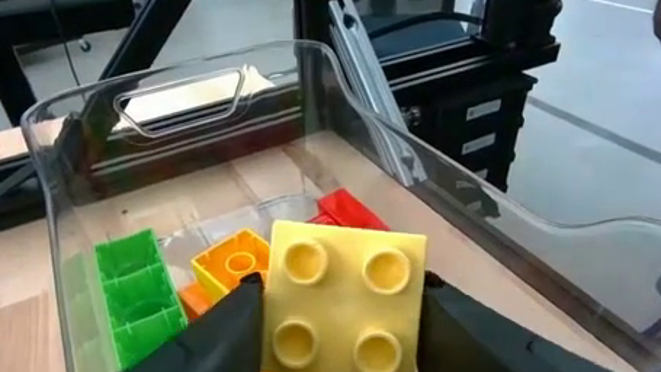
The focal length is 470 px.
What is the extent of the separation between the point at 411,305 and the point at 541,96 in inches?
94.29

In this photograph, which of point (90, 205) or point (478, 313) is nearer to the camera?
point (478, 313)

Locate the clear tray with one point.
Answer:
(410, 164)

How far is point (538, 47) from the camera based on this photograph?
1.678ft

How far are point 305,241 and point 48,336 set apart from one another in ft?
0.701

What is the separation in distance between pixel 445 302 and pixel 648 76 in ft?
9.184

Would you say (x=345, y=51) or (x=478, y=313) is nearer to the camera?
(x=478, y=313)

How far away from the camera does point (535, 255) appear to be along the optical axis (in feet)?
0.887

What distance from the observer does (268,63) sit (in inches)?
13.47

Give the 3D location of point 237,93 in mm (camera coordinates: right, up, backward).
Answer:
(-71, 69, -353)

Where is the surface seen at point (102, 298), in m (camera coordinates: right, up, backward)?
(-0.103, -0.050, -0.201)

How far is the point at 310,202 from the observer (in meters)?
0.331

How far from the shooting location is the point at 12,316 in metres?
0.250

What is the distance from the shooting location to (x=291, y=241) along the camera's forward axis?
99 mm

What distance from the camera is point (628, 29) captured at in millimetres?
2888

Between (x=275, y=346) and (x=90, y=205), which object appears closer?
(x=275, y=346)

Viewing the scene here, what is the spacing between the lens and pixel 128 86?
292 millimetres

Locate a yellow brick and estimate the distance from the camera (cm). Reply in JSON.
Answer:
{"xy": [346, 307], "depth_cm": 9.7}

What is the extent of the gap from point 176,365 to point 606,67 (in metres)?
2.870
